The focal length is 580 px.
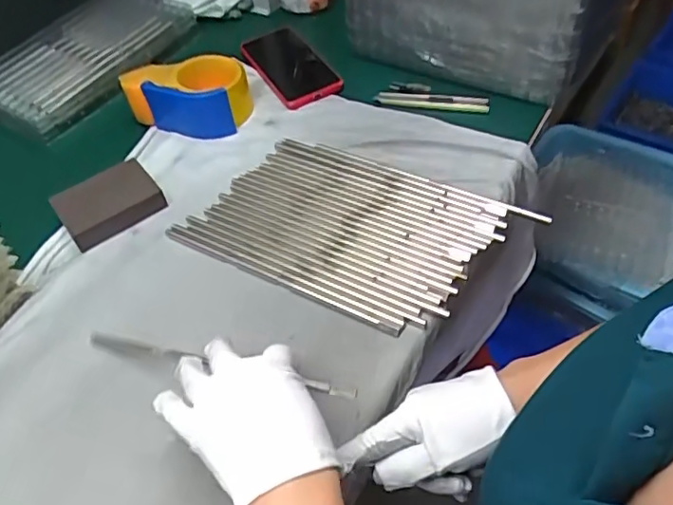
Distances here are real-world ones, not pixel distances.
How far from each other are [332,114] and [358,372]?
1.046 feet

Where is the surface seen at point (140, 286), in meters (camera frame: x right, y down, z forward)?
(-0.179, 0.031, 0.530)

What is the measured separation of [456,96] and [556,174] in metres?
0.366

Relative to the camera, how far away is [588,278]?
792mm

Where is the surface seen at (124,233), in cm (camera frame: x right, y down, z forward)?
(-21.1, -1.9, 57.9)

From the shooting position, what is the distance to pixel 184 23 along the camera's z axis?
75.9 centimetres

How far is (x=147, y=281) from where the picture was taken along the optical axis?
0.533 m

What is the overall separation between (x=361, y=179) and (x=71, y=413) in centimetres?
33.5

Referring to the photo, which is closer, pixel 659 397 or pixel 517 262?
pixel 659 397

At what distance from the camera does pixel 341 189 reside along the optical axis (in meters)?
0.587

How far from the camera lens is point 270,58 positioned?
850 millimetres

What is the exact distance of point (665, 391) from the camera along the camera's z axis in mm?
230

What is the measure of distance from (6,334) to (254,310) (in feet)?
0.726

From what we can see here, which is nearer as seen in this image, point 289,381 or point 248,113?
point 289,381

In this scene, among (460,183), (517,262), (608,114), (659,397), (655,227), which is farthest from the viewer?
(608,114)

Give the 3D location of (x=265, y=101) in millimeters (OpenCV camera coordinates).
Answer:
(-84, -179, 688)

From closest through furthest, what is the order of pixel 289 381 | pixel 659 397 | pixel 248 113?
pixel 659 397 → pixel 289 381 → pixel 248 113

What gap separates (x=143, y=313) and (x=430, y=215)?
0.898ft

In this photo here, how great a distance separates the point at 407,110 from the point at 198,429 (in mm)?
427

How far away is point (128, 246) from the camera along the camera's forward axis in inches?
22.37

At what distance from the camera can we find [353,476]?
398mm

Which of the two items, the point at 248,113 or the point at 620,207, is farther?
the point at 620,207

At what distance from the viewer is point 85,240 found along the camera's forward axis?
56.4 centimetres
